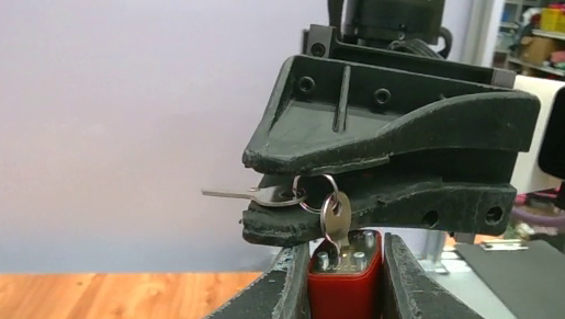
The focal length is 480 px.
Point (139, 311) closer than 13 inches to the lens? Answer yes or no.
No
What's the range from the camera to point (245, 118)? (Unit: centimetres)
Roughly 76.1 centimetres
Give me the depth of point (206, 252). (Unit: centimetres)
Roughly 83.4 centimetres
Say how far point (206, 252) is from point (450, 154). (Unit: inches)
Roughly 27.7 inches
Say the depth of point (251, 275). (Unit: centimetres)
Roughly 78.0 centimetres
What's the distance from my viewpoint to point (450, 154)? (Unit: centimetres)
Roughly 17.8 centimetres
